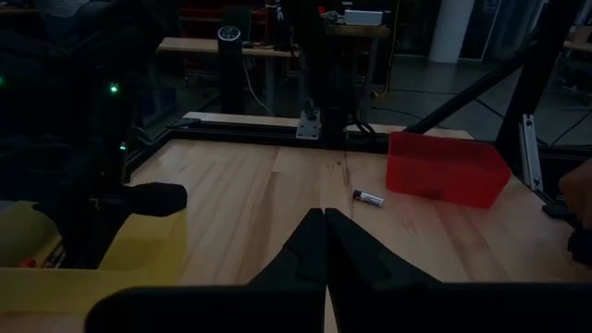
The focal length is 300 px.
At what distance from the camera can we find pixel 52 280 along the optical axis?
26.6 cm

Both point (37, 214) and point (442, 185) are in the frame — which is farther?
point (442, 185)

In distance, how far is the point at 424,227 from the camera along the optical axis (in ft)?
1.42

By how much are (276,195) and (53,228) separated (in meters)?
0.30

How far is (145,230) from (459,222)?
43.5cm

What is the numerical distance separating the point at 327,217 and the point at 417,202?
43.8 cm

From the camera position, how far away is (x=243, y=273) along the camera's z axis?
34.5 centimetres

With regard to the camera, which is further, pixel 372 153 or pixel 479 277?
pixel 372 153

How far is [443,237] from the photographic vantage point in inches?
16.30

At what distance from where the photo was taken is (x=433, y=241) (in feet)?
1.33

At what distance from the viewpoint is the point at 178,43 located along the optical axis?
9.134ft

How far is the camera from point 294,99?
10.890ft

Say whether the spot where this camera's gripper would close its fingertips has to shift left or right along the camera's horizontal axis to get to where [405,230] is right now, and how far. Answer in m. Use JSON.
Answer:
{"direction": "right", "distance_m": 0.142}

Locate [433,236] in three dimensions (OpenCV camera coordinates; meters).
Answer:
(0.188, 0.093, 0.415)

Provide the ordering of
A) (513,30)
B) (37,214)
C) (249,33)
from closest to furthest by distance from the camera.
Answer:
(37,214), (249,33), (513,30)

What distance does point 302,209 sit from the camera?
45.7 cm

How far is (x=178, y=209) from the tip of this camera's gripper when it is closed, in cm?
25.3

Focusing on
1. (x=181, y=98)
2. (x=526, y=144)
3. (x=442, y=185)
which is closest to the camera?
(x=442, y=185)

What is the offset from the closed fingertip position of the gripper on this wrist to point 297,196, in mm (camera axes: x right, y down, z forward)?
(-11, 25, 378)

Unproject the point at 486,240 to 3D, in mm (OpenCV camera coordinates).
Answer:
(261, 98, 412)

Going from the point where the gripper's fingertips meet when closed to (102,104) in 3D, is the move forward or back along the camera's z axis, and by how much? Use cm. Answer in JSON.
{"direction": "forward", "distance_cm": 15.7}

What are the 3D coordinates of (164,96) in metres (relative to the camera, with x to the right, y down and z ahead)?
(-1.454, -0.790, 3.239)

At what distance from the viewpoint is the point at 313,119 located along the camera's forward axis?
0.73 metres

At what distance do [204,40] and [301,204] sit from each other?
2.95m

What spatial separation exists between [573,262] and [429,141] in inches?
11.03

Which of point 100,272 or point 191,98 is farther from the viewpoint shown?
point 191,98

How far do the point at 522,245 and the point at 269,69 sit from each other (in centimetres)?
286.5
